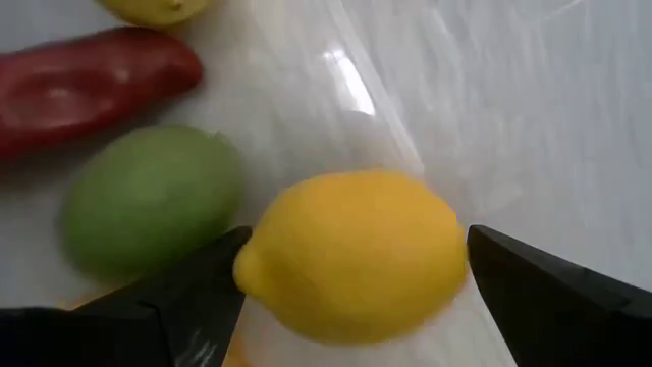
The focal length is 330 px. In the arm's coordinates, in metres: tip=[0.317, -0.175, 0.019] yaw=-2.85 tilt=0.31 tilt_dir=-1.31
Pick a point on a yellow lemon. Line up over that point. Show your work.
Yellow lemon: pixel (350, 254)
Where the gripper would land: (356, 241)
Error right in the image ~ -0.004 m
Error up in the image ~ 0.001 m
Image right, in the arm's axes = (cos(yaw), sin(yaw)) = (cos(-2.85), sin(-2.85)) = (-0.958, -0.287)
Image up, in the arm's axes = (-sin(yaw), cos(yaw)) = (0.287, -0.958)
Move = error right * image right + error up * image up = -0.004 * (-0.958, -0.287) + 0.001 * (0.287, -0.958) = (0.004, 0.000) m
Target = tip + move = (0.317, -0.175) + (0.004, 0.000) = (0.321, -0.175) m
Distance to move = sqrt(0.004**2 + 0.000**2) = 0.004 m
Lined up to begin with (within 0.02 m)? 0.004 < 0.02, so yes
